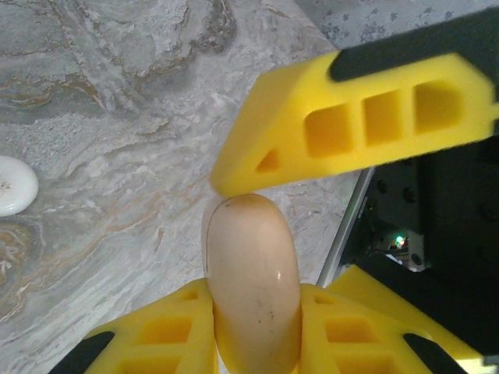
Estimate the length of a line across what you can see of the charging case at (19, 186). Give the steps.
Actual size ≈ 4.3 cm
Edge pixels: (19, 160), (19, 212)
Size in the image = 212 - 160 = 52 px
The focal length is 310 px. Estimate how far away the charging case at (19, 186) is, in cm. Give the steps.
Depth = focal length * actual size / size in the image = 310 * 4.3 / 52 = 25.6 cm
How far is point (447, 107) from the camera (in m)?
0.06
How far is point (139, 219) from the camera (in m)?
0.31
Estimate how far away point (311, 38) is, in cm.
54.2
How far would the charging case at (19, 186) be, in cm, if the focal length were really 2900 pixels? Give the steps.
Depth = focal length * actual size / size in the image = 2900 * 4.3 / 52 = 239.8 cm
